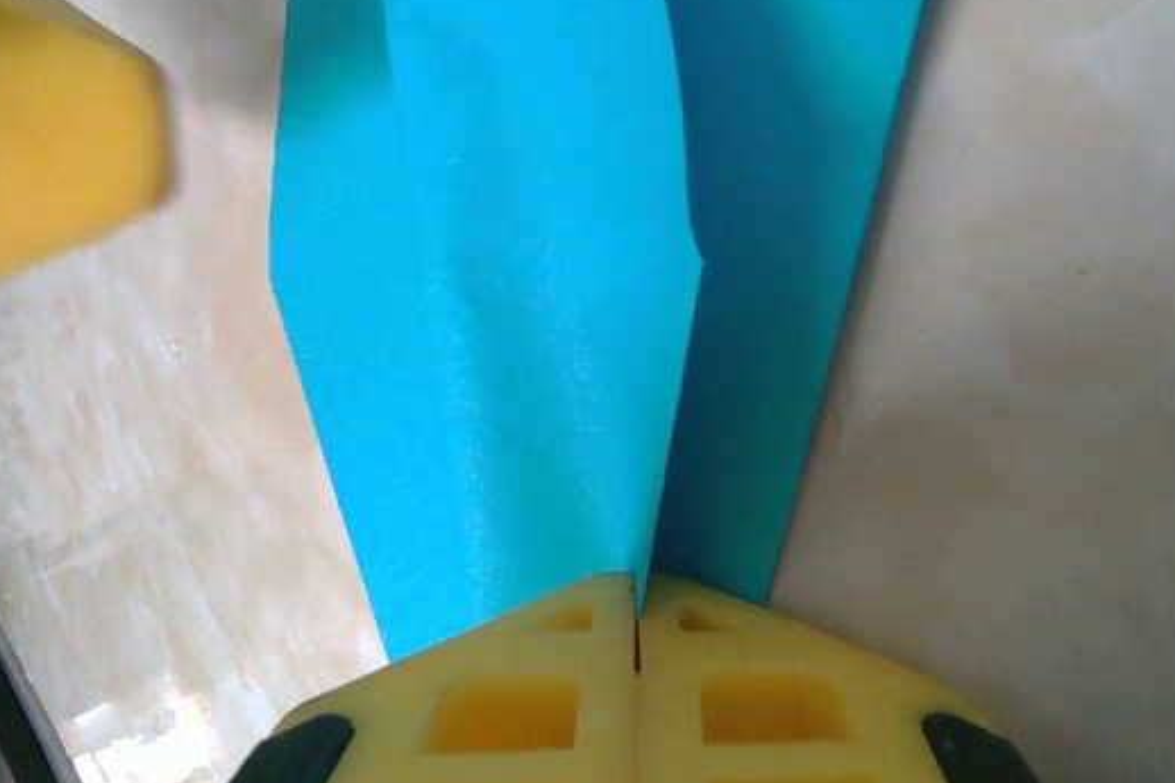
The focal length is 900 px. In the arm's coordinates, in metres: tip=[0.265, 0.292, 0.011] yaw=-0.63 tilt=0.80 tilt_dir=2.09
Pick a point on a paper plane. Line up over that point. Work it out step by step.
Paper plane: pixel (516, 184)
Where the gripper would land: (650, 612)
Gap right in the image ≈ -0.013 m
Gap up in the image ≈ 0.045 m
Image right, in the arm's axes = (cos(yaw), sin(yaw)) = (cos(-0.63), sin(-0.63)) = (0.808, -0.589)
Image up, in the arm's axes = (-sin(yaw), cos(yaw)) = (0.589, 0.808)
Move = gap right * image right + gap up * image up = -0.013 * (0.808, -0.589) + 0.045 * (0.589, 0.808) = (0.016, 0.044) m
Goal = tip + move = (0.265, 0.292) + (0.016, 0.044) = (0.281, 0.336) m
Distance to move = sqrt(0.016^2 + 0.044^2) = 0.047 m
Lined up to begin with (within 0.02 m)? 0.047 >= 0.02, so no
